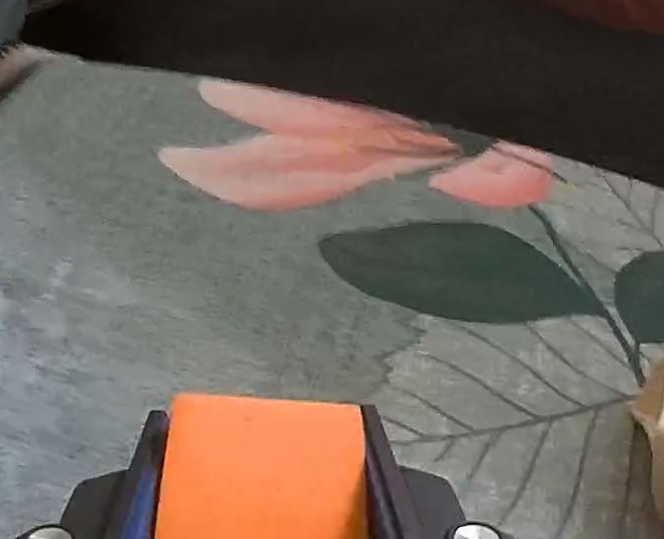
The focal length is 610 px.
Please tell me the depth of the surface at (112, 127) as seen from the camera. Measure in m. about 0.225 m
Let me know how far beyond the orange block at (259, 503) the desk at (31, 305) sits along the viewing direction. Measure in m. about 0.064 m
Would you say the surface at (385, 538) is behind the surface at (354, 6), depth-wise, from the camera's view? no
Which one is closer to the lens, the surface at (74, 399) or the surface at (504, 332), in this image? the surface at (74, 399)
